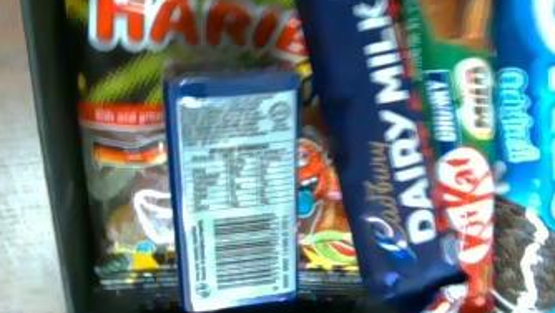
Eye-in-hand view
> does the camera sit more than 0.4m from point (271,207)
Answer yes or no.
No
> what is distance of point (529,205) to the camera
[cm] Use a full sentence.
The depth of point (529,205) is 19.1cm.
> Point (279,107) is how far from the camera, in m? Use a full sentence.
The distance from the camera to point (279,107) is 0.158m.
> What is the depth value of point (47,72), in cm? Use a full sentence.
The estimated depth of point (47,72) from the camera is 14.3cm.
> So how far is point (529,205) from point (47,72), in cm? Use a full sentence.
Point (529,205) and point (47,72) sit about 16.1cm from each other.
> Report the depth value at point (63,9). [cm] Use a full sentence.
From the viewpoint of this photo, point (63,9) is 16.1cm away.
